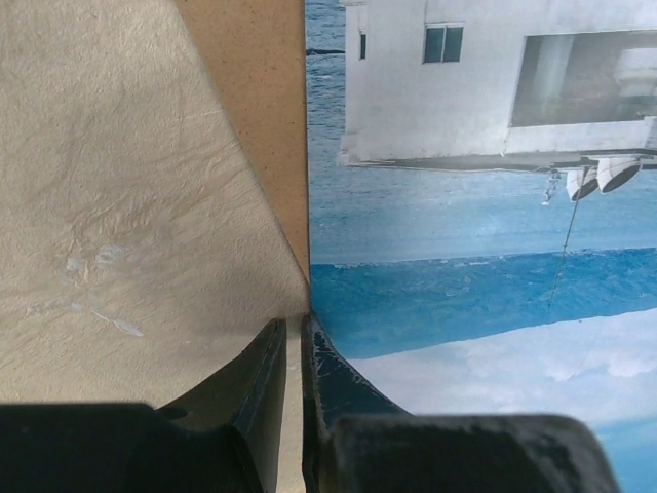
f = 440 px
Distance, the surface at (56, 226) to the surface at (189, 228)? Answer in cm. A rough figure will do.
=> 4 cm.
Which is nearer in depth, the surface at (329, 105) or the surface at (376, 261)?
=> The surface at (329, 105).
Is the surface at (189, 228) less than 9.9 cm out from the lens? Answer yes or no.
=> No.
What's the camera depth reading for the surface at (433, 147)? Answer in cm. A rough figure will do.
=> 12 cm.
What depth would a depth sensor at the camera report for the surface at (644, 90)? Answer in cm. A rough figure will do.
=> 12 cm.
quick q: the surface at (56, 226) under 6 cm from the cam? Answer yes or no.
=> No.
